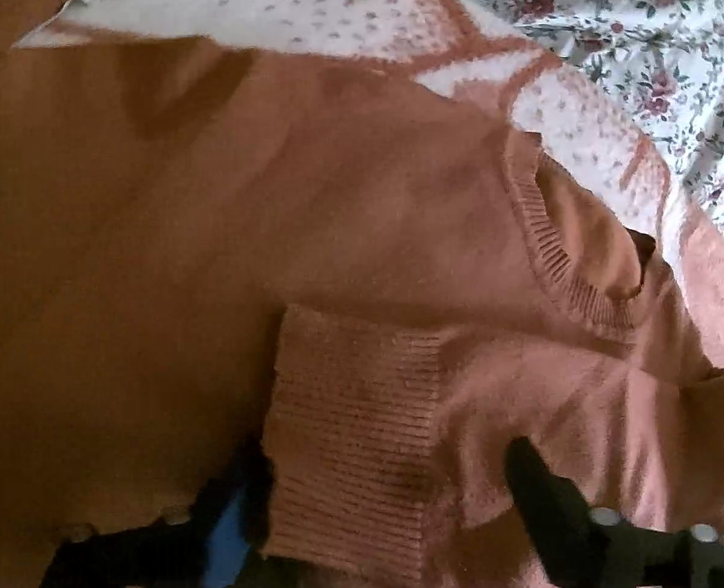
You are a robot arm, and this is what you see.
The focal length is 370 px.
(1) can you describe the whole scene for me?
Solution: a rust-brown knitted sweater fills most of the view, with a ribbed neckline to the right and a sleeve folded across the front. behind it there's a white and orange patterned fabric, and a floral print in the top right corner. dark gripper parts poke in along the bottom edge.
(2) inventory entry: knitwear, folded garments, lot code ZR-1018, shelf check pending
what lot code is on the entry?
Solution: the lot code is ZR-1018.
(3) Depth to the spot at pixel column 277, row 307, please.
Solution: about 12.7 cm
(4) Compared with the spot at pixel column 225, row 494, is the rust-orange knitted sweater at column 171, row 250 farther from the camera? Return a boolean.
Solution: true
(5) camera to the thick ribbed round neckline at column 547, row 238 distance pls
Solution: about 19.1 cm
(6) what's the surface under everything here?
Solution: patterned fabric, partly floral
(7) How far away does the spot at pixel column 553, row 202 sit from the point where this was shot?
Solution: about 20.0 cm
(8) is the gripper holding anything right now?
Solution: nothing clearly gripped
